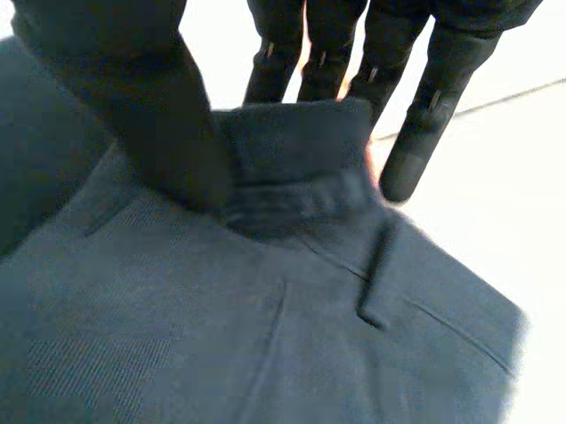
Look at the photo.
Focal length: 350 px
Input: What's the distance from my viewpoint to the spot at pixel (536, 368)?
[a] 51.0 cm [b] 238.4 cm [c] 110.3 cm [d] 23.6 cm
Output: a
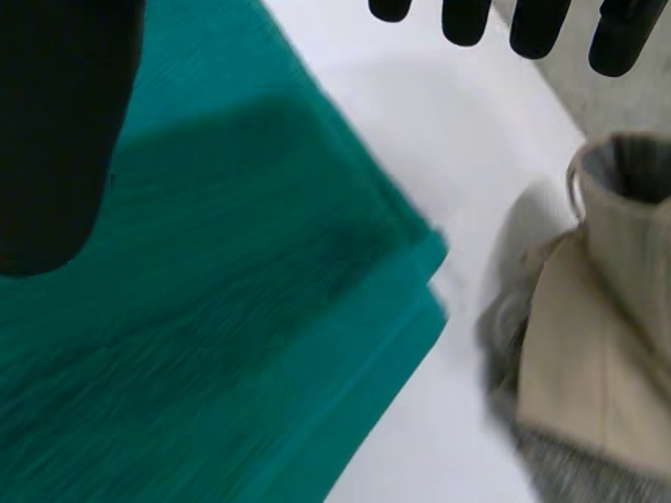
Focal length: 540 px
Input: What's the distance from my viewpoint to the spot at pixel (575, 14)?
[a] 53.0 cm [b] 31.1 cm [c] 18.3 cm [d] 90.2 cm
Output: a
